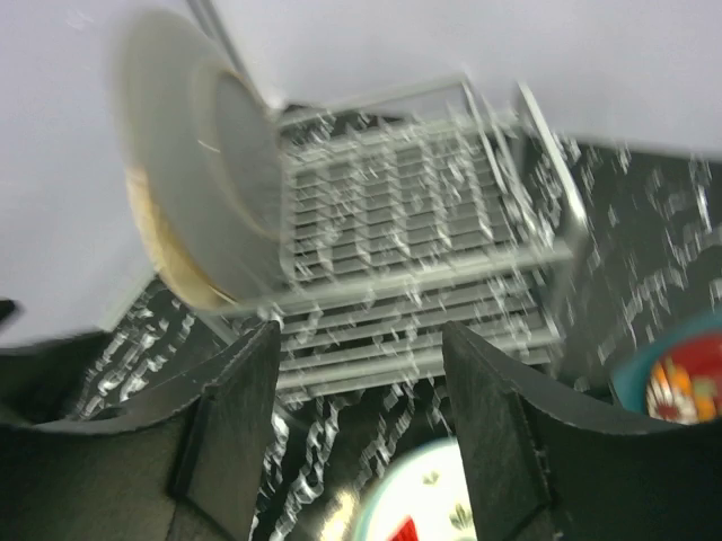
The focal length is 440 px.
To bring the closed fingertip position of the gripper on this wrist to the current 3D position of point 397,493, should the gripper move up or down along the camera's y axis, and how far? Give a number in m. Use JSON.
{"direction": "down", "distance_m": 0.190}

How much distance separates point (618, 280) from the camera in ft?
1.674

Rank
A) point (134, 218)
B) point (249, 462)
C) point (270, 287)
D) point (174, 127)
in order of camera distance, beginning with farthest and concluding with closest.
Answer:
point (134, 218)
point (270, 287)
point (174, 127)
point (249, 462)

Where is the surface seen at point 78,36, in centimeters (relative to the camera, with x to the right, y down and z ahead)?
(-38.0, -31.6, 57.8)

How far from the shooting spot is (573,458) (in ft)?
0.183

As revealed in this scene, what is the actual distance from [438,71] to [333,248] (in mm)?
303

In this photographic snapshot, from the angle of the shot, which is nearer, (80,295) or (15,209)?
(15,209)

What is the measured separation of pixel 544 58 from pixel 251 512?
0.619 meters

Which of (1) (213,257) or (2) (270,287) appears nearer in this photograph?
(1) (213,257)

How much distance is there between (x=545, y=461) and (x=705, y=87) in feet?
2.055

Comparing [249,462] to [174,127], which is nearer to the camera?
[249,462]

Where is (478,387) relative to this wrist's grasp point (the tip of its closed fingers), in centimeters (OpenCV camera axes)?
(2.8, 0.6, -4.8)

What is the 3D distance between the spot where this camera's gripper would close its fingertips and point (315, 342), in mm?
416

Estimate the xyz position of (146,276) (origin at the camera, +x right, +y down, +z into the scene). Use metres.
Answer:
(-0.344, 0.002, 0.688)

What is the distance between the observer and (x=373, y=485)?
450mm

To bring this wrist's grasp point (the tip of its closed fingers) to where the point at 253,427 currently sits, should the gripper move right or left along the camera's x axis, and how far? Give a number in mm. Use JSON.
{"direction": "left", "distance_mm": 27}

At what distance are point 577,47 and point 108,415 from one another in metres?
0.625

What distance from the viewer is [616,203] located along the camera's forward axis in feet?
1.856

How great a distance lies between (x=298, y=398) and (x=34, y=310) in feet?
1.380

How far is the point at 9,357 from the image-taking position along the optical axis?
0.243 m

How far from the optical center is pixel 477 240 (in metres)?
0.581

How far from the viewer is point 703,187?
0.550 m

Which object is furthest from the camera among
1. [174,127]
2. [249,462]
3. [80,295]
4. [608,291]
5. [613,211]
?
[80,295]

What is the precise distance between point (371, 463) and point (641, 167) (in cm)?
51.5

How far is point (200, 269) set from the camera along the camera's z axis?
260mm

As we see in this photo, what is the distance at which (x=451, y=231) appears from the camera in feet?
1.958

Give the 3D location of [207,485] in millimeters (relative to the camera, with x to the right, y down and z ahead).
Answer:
(-29, 39, 80)
